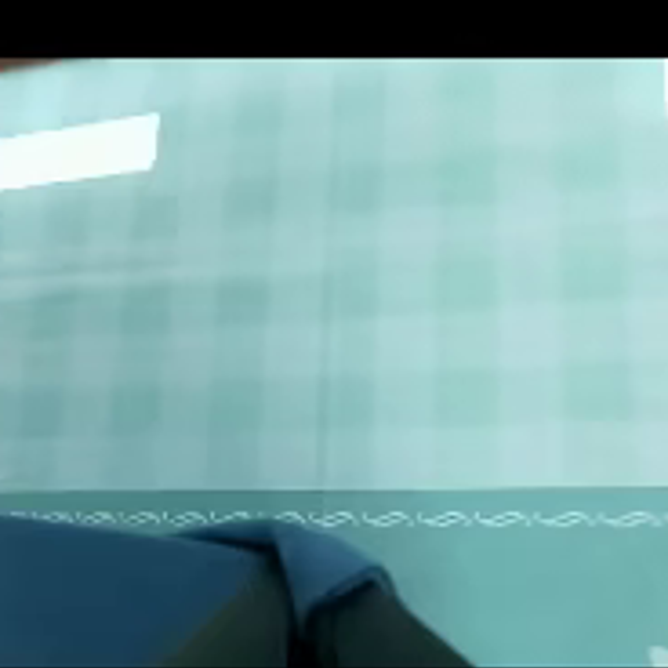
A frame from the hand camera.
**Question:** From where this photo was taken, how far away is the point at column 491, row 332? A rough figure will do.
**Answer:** The camera is 0.54 meters from the point at column 491, row 332.

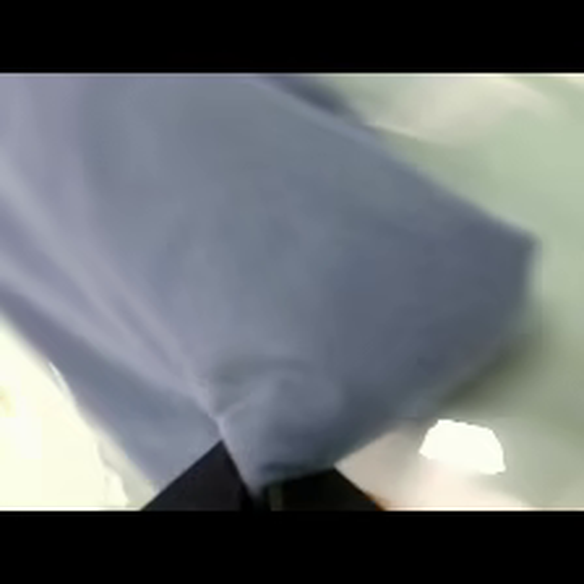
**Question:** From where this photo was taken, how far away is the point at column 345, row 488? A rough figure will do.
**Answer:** The camera is 0.14 meters from the point at column 345, row 488.

